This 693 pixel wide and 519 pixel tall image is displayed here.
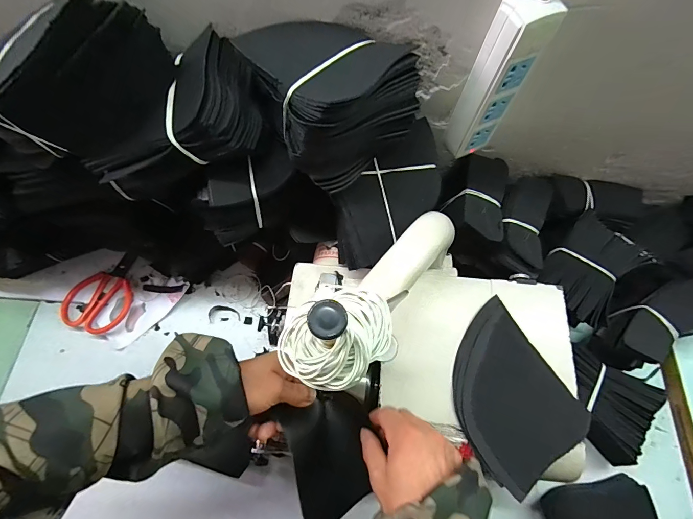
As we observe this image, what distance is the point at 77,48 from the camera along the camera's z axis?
0.277 m

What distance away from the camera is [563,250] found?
0.492 meters

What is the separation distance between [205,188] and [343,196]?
0.494 ft

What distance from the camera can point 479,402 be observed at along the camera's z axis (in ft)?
1.258

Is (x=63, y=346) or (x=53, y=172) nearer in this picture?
(x=53, y=172)

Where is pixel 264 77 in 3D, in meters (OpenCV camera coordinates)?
(-0.076, -0.168, 0.323)

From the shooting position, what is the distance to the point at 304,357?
238 mm

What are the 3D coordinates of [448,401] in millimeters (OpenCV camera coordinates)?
(114, 158, 389)

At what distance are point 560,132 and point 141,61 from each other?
1.636ft

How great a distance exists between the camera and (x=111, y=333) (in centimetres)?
55.6

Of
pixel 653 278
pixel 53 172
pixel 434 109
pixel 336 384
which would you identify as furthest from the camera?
pixel 653 278

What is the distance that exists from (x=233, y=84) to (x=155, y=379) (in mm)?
289

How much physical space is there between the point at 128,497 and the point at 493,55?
69.8 cm

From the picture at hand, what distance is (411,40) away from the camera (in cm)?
36.3

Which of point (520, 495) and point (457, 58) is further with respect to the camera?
point (457, 58)

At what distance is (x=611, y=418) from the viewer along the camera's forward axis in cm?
47.6

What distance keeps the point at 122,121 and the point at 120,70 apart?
4.7 centimetres

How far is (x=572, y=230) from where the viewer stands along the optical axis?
0.501 meters

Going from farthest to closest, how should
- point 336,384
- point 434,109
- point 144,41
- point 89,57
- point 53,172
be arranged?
point 434,109 → point 53,172 → point 144,41 → point 89,57 → point 336,384

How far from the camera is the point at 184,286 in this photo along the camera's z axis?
58.4 centimetres

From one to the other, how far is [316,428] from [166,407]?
0.491 ft

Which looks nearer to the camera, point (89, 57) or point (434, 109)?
point (89, 57)

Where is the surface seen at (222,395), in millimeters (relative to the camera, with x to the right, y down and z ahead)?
(-106, 116, 297)
